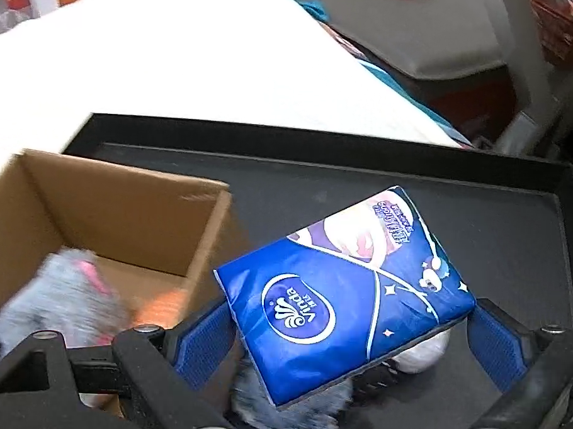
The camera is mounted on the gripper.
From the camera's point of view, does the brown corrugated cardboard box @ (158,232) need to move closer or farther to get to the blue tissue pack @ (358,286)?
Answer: closer
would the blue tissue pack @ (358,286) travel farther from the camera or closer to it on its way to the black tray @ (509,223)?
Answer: farther
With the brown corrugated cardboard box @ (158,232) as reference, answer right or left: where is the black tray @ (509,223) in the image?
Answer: right
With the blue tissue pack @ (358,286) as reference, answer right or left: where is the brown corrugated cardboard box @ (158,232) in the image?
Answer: left
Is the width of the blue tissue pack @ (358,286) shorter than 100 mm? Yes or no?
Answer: Yes
